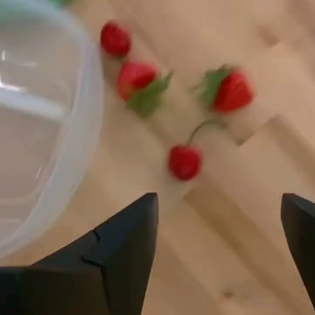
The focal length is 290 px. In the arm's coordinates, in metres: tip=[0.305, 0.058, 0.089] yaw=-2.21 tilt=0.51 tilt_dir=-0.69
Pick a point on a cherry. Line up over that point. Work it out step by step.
Cherry: at (184, 162)
Spot straight below the gripper: (211, 204)
Offset right in the image ≈ -0.019 m
Offset up in the image ≈ 0.028 m
Image right, in the arm's axes = (cos(yaw), sin(yaw)) = (cos(-2.21), sin(-2.21)) = (-0.597, -0.803)
Image up, in the arm's axes = (-sin(yaw), cos(yaw)) = (0.803, -0.597)
Move = offset right × image right + offset up × image up = -0.019 × (-0.597, -0.803) + 0.028 × (0.803, -0.597) = (0.034, -0.001) m
Goal = tip + move = (0.305, 0.058) + (0.034, -0.001) = (0.339, 0.057) m
Length of the move = √(0.034² + (-0.001)²) = 0.034 m
Lined up before the move (within 0.02 m)? 0.034 ≥ 0.02, so no
